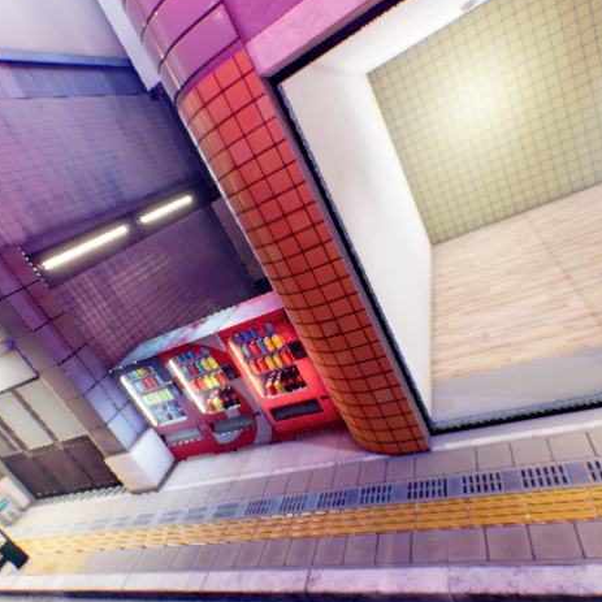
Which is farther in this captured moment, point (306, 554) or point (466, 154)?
point (466, 154)

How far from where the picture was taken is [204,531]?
5256 millimetres

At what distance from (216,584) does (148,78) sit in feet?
30.3

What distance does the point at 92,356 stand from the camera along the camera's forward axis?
650 centimetres

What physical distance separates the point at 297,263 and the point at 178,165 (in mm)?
7743

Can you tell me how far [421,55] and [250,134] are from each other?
302 inches

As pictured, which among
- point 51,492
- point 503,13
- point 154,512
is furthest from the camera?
point 503,13

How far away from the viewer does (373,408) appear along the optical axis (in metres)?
4.77

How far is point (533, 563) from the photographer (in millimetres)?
3245

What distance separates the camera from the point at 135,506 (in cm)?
653

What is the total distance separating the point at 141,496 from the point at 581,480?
632 cm

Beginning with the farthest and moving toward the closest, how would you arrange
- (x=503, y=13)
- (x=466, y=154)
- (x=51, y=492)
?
(x=466, y=154) → (x=503, y=13) → (x=51, y=492)

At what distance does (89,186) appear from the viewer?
7832 mm

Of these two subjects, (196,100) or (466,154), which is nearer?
(196,100)

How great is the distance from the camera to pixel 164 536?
552 centimetres

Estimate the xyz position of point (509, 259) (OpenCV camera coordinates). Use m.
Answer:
(4.08, -0.77, 8.54)

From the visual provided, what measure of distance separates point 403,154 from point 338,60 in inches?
195

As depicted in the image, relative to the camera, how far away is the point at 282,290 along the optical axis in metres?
4.61

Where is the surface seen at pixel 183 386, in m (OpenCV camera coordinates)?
(-1.84, 1.36, 6.29)

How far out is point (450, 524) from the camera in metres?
3.84

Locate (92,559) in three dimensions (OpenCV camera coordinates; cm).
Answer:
(-312, 388, 576)

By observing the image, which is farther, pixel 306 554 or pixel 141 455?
pixel 141 455

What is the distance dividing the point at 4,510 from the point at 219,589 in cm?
637
